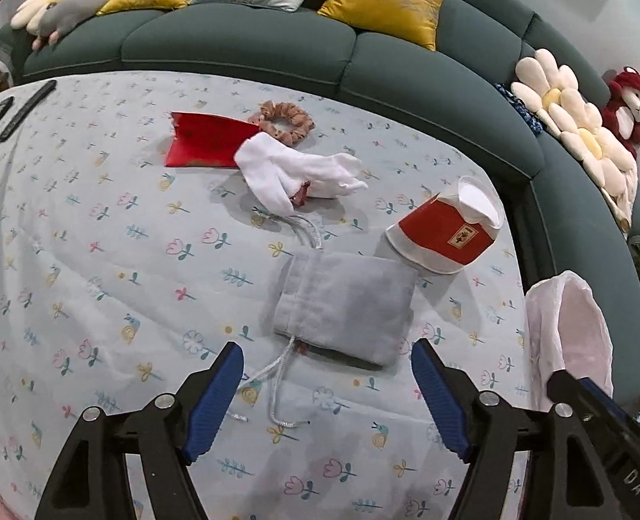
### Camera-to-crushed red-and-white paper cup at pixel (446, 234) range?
21.7 centimeters

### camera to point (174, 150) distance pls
23.8 centimeters

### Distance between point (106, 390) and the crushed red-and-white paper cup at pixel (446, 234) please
28.7 centimeters

